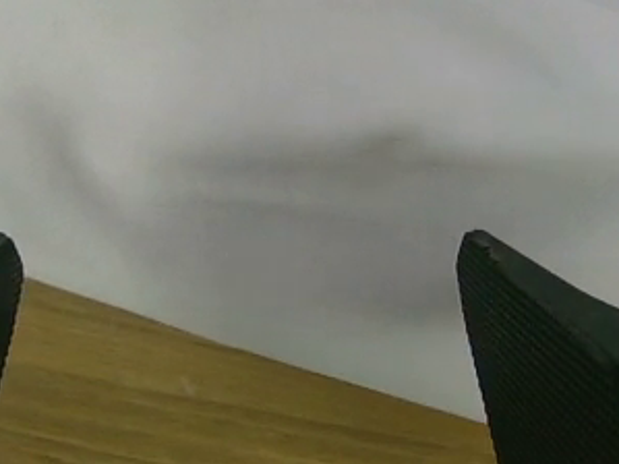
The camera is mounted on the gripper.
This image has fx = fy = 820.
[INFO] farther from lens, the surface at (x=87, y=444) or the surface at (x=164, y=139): the surface at (x=87, y=444)
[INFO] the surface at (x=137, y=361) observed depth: 22 cm
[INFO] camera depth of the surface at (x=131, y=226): 20 cm
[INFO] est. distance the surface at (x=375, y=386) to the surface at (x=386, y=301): 2 cm
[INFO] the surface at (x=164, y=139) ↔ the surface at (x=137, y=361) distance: 6 cm
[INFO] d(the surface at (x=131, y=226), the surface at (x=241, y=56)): 5 cm
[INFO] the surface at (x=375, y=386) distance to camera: 20 cm
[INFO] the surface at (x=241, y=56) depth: 18 cm
